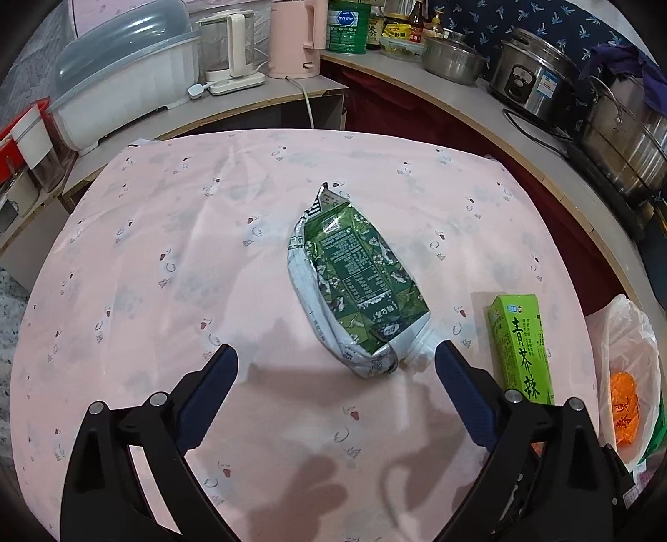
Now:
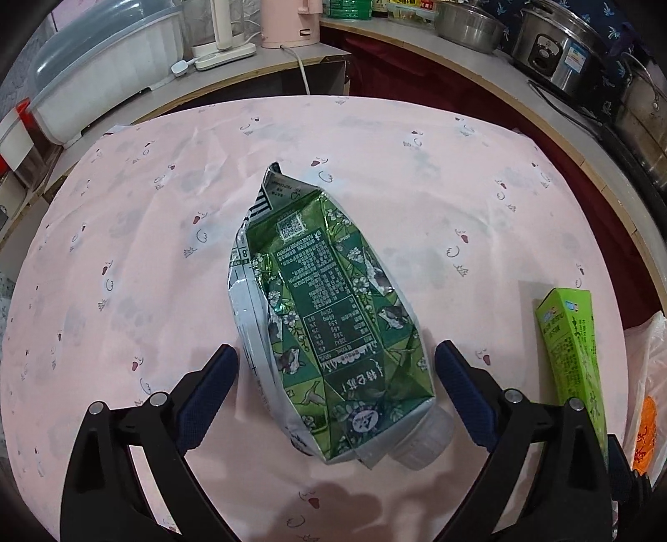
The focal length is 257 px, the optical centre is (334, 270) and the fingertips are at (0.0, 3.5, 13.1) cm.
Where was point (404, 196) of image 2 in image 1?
[399, 209]
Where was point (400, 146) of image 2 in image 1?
[395, 173]
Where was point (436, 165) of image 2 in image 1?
[422, 187]
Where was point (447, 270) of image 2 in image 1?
[431, 256]
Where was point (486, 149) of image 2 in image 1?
[460, 174]
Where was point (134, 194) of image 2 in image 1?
[183, 199]
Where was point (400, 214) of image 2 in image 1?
[397, 220]
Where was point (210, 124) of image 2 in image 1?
[243, 148]
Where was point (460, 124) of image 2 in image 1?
[440, 155]
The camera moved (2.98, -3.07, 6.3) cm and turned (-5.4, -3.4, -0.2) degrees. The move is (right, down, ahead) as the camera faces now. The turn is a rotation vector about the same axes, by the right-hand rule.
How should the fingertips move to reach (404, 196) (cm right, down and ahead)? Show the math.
In image 1: (399, 209)
Lens distortion: small
Without the rotation = (399, 209) rotated by (5.4, 3.4, 0.2) degrees = (418, 182)
Shift in x = 418 - 404 = 14 px
Pixels from centre = 418 - 334 = 84 px
Depth = (focal length × move right - pixels from centre × move ahead) / shift = (257 × 2.98 - 84 × 6.3) / 14 = (765.86 - 529.2) / 14 = 236.66 / 14 = 16.9 cm
Right of the camera ≈ 4.9 cm
Down from the camera ≈ -5.1 cm
From the fingertips = (right, down, depth) - fingertips = (4.9, -5.1, 16.9) - (0.0, 3.5, 13.1) = (4.9, -8.6, 3.8) cm
Between the fingers? no
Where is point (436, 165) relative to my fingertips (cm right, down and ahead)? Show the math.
In image 1: (422, 187)
Lens distortion: too large to triangulate
Depth ≈ 17.6 cm
Right of the camera ≈ 7.9 cm
Down from the camera ≈ -8.1 cm
From the fingertips = (right, down, depth) - fingertips = (7.9, -8.1, 17.6) - (0.0, 3.5, 13.1) = (7.9, -11.6, 4.5) cm
Between the fingers? no
